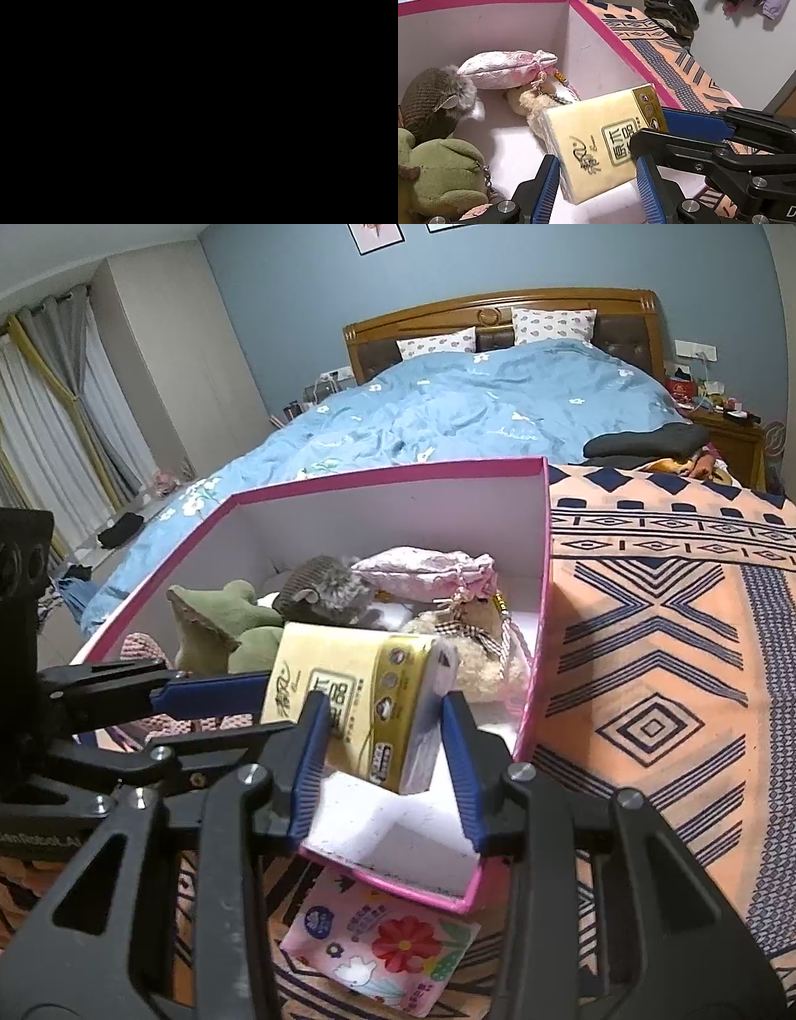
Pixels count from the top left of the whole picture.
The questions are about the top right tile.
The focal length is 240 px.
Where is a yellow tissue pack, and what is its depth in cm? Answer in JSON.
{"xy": [598, 141], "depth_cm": 12.3}
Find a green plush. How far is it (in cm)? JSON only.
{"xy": [399, 172], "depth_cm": 9.4}
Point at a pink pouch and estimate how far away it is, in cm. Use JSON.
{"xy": [508, 69], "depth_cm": 19.3}
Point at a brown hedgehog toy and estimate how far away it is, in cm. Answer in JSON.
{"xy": [432, 102], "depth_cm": 13.8}
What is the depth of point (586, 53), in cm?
24.1
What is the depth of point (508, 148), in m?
0.205
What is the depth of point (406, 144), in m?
0.112
